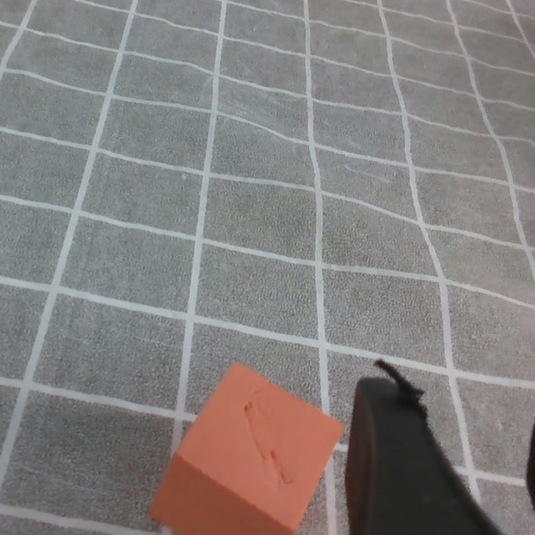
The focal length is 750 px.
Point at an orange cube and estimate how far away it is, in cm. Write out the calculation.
Location: (247, 456)
Endpoints: (184, 435), (308, 506)
Span in the image = √((308 − 184)² + (506 − 435)²) = 143 px
Actual span ≈ 3.4 cm
Depth = focal length × actual span / span in the image = 750 × 3.4 / 143 = 17.8 cm
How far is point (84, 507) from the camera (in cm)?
20.5
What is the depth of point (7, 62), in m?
0.340
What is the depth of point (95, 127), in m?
0.321
